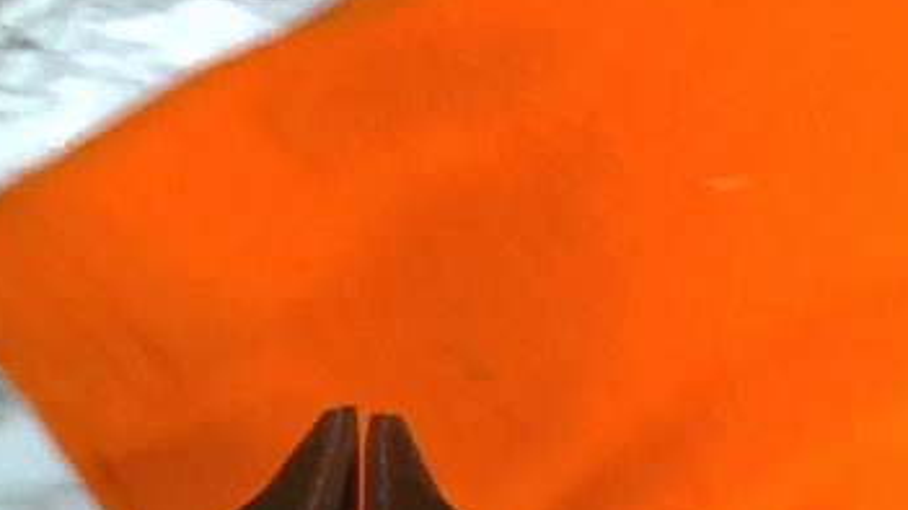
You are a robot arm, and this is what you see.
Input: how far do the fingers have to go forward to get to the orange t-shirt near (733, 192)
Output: It's 6.1 centimeters.
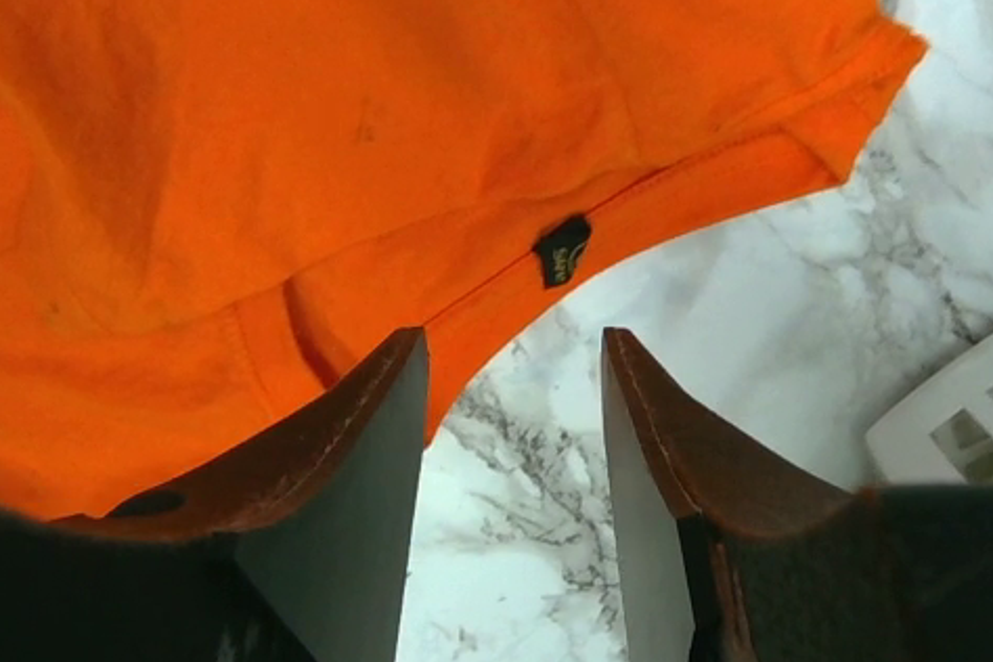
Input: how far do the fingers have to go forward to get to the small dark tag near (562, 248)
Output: It's 6.3 centimeters.
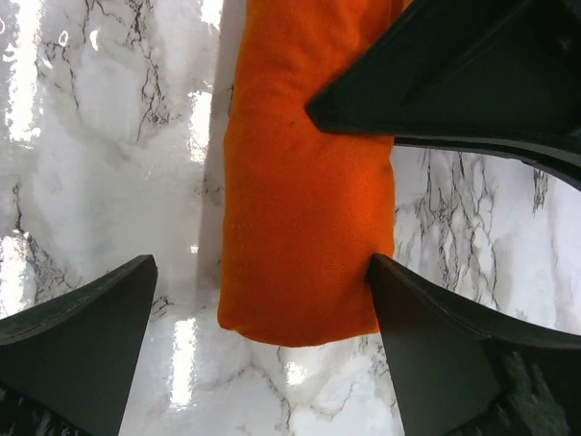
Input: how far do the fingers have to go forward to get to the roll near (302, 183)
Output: It's 1.9 centimeters.
